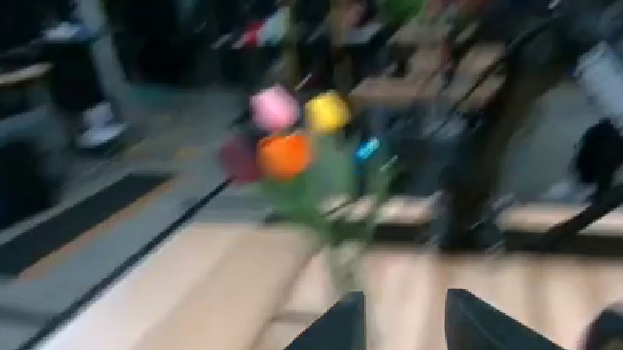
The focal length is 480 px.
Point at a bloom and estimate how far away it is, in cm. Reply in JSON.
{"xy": [284, 151], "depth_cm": 42.8}
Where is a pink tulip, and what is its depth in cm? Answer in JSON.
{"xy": [275, 107], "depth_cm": 50.1}
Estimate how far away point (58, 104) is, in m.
3.532
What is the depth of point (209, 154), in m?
3.757
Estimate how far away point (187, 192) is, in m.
3.127
